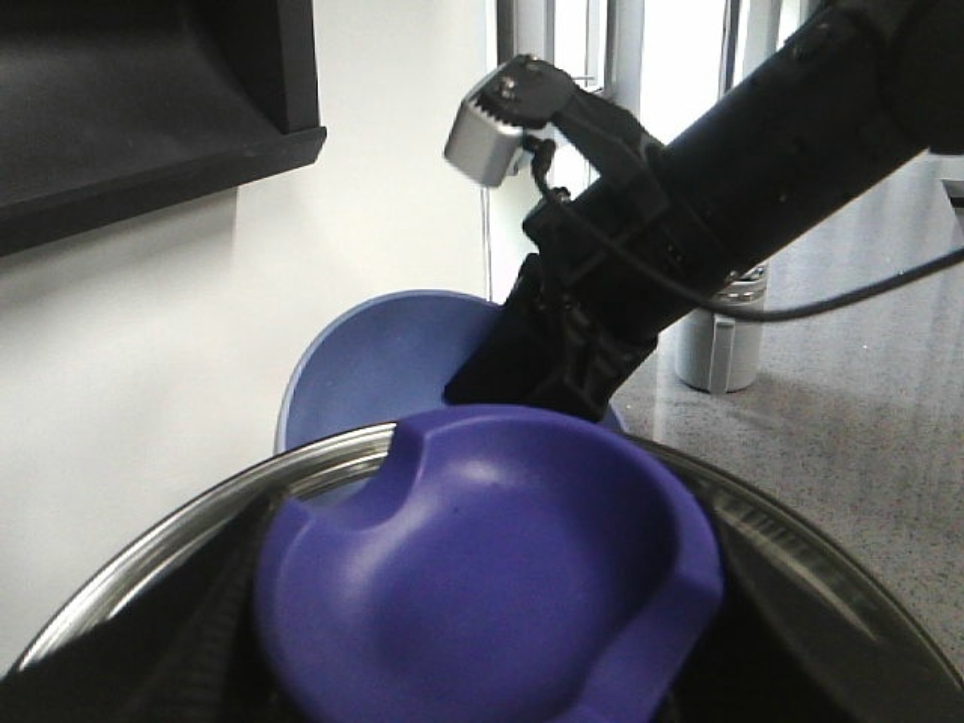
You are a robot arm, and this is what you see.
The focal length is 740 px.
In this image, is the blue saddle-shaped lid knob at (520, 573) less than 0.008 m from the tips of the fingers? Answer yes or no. no
